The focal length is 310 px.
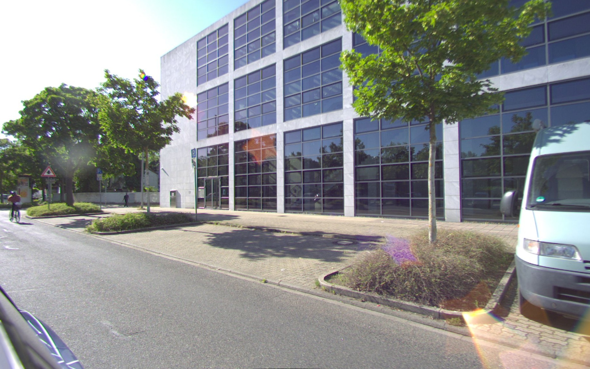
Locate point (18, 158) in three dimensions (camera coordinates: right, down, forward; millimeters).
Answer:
(-32579, -2944, 36698)

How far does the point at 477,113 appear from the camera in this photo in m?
6.23

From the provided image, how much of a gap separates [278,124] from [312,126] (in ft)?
9.59

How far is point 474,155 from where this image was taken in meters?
13.1

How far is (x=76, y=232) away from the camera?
13069 millimetres

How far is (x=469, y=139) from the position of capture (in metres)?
13.2

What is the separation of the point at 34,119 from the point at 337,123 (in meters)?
19.2

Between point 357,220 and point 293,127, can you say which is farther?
point 293,127

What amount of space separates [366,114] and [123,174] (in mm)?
23557

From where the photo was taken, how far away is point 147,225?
42.1 ft

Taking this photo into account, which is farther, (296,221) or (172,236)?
(296,221)

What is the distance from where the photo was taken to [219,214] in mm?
21703

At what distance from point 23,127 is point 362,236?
2302 centimetres

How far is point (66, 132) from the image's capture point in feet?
64.2

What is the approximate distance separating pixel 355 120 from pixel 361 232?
25.8ft

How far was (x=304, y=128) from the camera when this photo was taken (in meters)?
19.2

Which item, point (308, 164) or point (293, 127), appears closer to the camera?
point (293, 127)

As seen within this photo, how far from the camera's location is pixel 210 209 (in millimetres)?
25554

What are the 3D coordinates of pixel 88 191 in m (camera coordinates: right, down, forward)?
(-32.31, 1.30, 48.96)

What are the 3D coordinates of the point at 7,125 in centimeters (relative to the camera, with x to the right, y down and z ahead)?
(-1824, -359, 1976)

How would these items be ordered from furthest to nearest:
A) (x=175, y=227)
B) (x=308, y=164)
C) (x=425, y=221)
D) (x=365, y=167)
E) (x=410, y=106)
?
(x=308, y=164) > (x=365, y=167) > (x=425, y=221) > (x=175, y=227) > (x=410, y=106)

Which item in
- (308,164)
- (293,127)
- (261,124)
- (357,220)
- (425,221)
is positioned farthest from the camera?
(308,164)

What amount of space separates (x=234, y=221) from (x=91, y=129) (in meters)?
13.4
